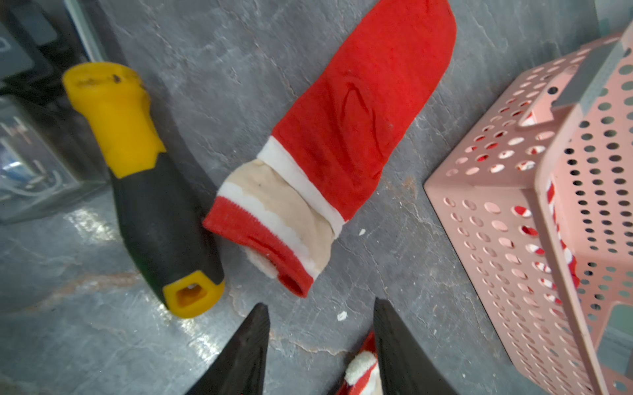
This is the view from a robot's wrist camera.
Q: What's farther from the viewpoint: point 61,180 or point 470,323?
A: point 470,323
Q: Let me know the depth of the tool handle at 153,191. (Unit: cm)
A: 9.3
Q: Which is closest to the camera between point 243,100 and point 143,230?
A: point 143,230
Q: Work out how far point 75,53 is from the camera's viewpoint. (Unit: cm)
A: 9.6
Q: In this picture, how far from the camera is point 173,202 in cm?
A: 9.7
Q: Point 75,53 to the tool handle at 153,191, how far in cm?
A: 6.7
